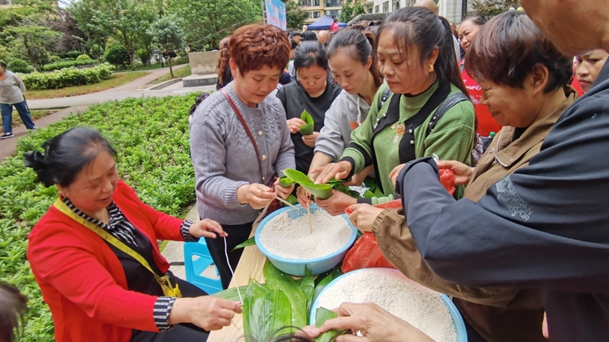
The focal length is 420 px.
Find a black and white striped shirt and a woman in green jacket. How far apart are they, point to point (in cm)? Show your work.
Black and white striped shirt: at (130, 240), depth ≈ 148.8 cm
Woman in green jacket: at (409, 106), depth ≈ 150.7 cm
Offset in the image plane ≈ 108.8 cm
Depth offset = 150.7 − 148.8 = 1.9 cm
Distance = √(offset in the image plane² + depth offset²) = √(108.8² + 1.9²) = 108.8 cm
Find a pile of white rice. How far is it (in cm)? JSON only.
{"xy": [302, 237], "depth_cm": 153.5}
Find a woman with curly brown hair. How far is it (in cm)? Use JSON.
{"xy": [243, 141], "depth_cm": 163.6}
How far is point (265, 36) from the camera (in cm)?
157.1
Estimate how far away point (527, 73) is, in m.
1.03
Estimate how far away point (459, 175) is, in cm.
133.2
